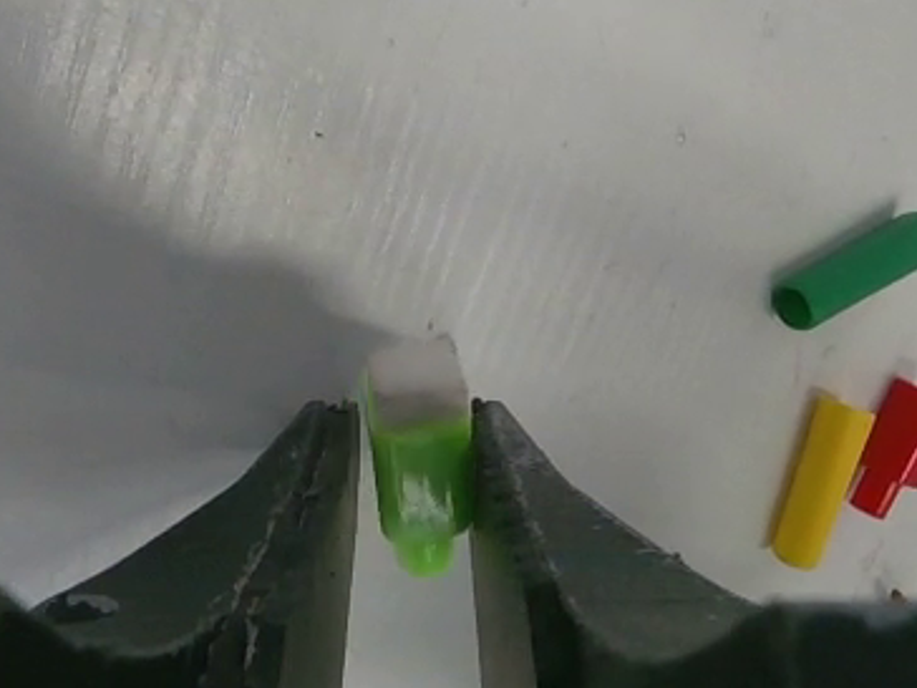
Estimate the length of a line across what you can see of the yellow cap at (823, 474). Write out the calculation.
Actual size ≈ 4.0 cm
Edges: (793, 566), (846, 405)
Apparent size = √((846 - 793)² + (566 - 405)²) = 169 px
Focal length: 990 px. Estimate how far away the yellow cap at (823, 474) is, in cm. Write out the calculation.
Depth = focal length · actual size / apparent size = 990 · 4.0 / 169 = 23.4 cm
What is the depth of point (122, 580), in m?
0.080
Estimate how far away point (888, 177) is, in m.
0.210
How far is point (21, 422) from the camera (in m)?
0.125
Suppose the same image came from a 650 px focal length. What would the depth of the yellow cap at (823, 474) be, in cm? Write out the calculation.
Depth = focal length · actual size / apparent size = 650 · 4.0 / 169 = 15.4 cm
